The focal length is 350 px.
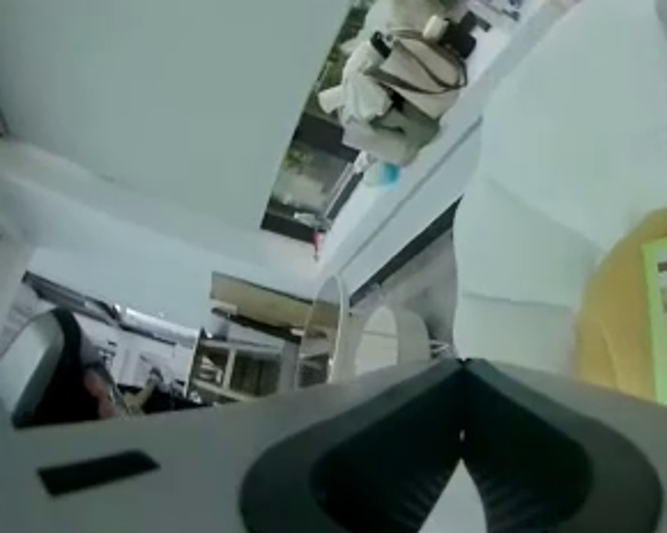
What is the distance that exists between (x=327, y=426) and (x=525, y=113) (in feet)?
2.104

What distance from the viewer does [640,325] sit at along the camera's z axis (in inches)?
15.46

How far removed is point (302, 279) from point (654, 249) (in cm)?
204.3

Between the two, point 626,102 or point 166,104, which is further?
point 166,104

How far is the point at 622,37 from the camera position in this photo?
302 millimetres

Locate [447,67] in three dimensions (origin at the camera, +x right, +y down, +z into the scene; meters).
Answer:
(0.282, -0.546, 0.814)

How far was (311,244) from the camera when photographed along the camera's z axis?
7.594 feet

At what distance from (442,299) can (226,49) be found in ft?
4.271

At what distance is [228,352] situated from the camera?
3247 mm

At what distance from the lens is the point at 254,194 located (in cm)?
186.5

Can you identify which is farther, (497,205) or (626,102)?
(497,205)

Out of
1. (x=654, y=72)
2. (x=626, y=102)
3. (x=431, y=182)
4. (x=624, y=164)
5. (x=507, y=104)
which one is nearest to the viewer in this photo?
(x=654, y=72)

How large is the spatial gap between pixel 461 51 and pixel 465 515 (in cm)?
133.2

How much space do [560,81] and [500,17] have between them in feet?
1.236

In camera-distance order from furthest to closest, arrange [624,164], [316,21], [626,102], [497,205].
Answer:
[316,21] → [497,205] → [624,164] → [626,102]

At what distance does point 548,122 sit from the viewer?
0.485m

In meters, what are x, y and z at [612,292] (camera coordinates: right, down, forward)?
(0.458, 0.067, 0.462)

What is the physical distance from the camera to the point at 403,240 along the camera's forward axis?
1.645 metres

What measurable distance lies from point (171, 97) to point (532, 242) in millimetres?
1466

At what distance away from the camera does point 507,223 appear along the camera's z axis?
2.087 feet

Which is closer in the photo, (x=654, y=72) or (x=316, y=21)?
(x=654, y=72)

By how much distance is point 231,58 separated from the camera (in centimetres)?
114.3

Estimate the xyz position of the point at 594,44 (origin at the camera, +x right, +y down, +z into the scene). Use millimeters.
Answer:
(372, -334, 346)
